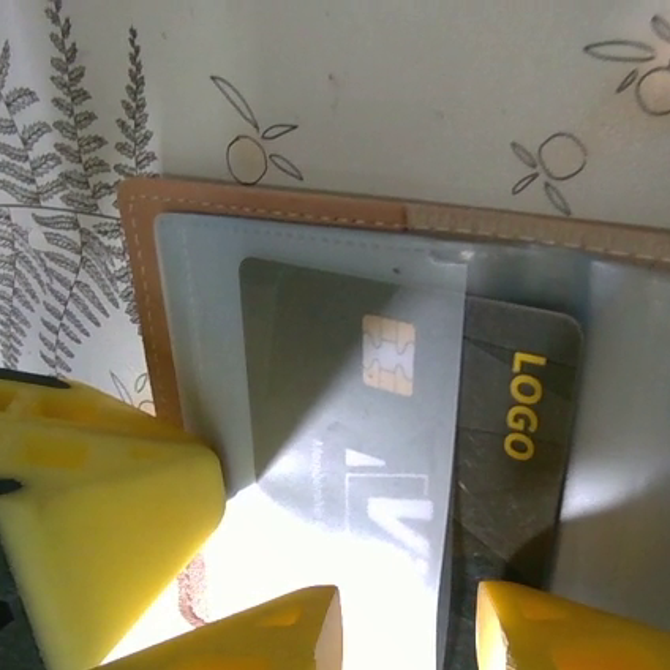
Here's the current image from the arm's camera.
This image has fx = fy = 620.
Query: How far to the side of the end effector does the dark credit card seen at (525, 427) lie, in millimeters?
Result: right 15
Query: In camera terms, does the TCP go up or down to point at the dark credit card seen at (525, 427)?
Result: up
